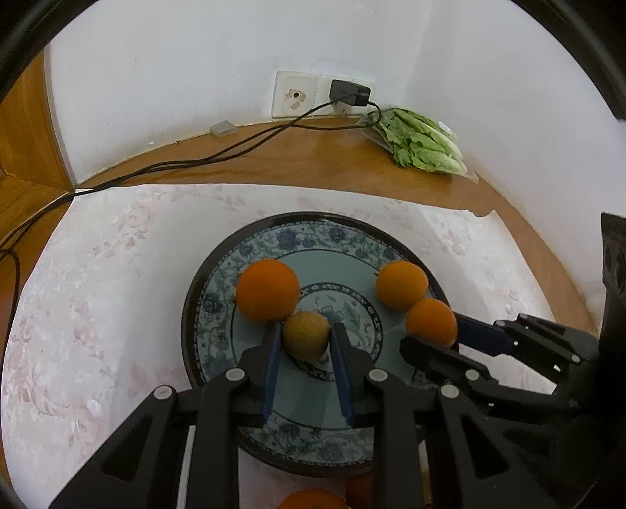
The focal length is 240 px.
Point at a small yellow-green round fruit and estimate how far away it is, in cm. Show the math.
Position in the image: (305, 329)
Edges: (303, 360), (307, 311)
Apparent size = √((307 - 303)² + (360 - 311)²) = 49 px
Actual size ≈ 2.5 cm
Distance = focal length · actual size / apparent size = 240 · 2.5 / 49 = 12.2 cm
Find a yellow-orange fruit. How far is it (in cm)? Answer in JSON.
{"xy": [401, 281], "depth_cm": 14.4}
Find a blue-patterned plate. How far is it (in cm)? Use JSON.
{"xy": [335, 255], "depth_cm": 18.1}
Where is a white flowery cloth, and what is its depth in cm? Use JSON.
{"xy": [140, 242], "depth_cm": 16.3}
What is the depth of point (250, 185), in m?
0.23
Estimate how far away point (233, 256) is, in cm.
15.3
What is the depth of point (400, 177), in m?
0.31
